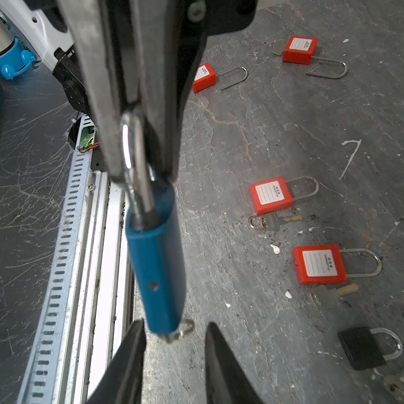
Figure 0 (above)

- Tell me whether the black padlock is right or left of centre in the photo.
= right
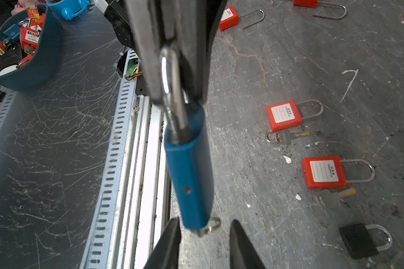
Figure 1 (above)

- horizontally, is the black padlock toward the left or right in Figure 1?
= right
